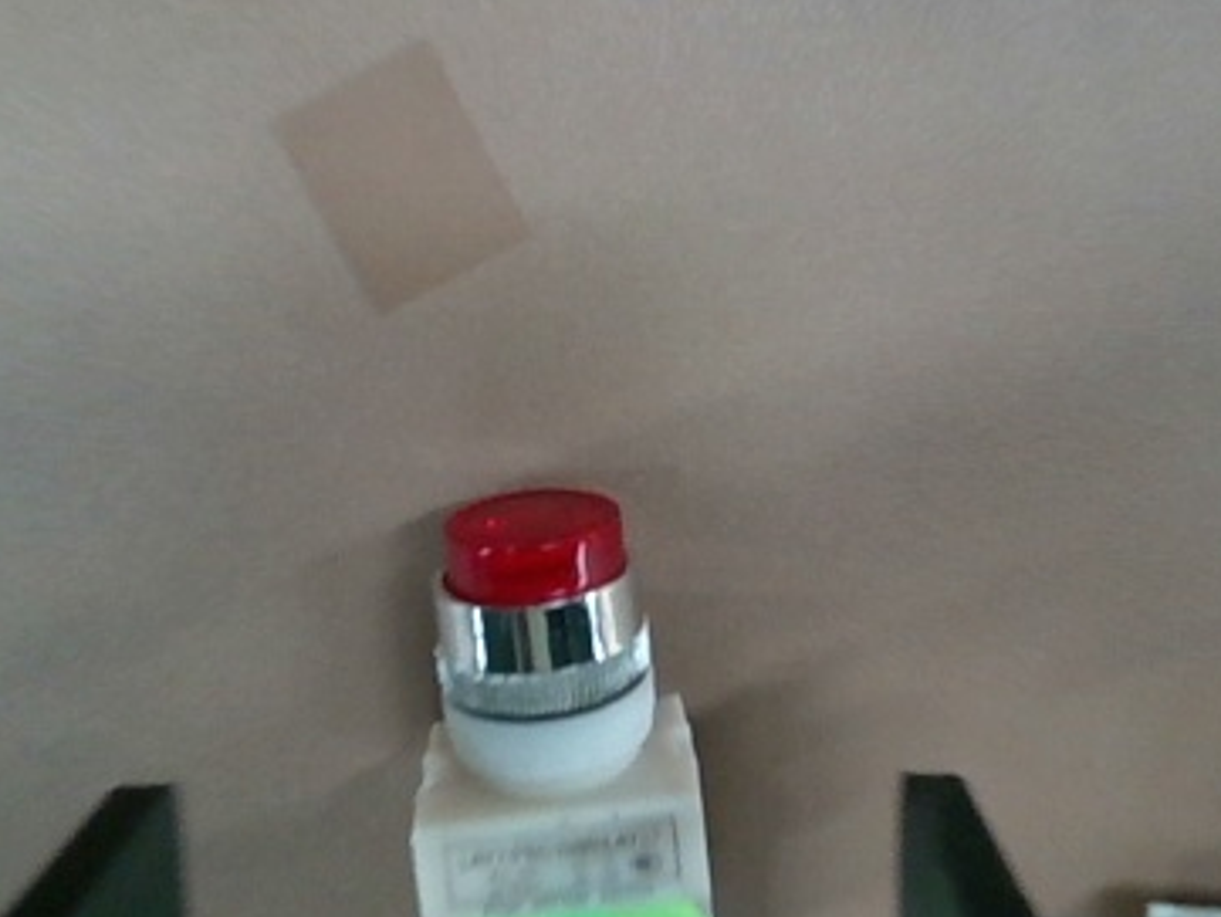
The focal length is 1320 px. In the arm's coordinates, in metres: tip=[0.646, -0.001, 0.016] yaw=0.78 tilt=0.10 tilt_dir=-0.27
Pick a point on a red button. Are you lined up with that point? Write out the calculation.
Red button: pixel (549, 800)
Spot straight below the gripper: (547, 818)
Error right in the image ≈ 0.001 m
Error up in the image ≈ 0.003 m
Image right, in the arm's axes = (cos(yaw), sin(yaw)) = (cos(0.78), sin(0.78)) = (0.711, 0.703)
Image up, in the arm's axes = (-sin(yaw), cos(yaw)) = (-0.703, 0.711)
Move = error right × image right + error up × image up = 0.001 × (0.711, 0.703) + 0.003 × (-0.703, 0.711) = (-0.001, 0.003) m
Goal = tip + move = (0.646, -0.001) + (-0.001, 0.003) = (0.645, 0.002) m
Distance to move = √((-0.001)² + 0.003²) = 0.003 m
Lined up (within 0.02 m)? 0.003 < 0.02, so yes
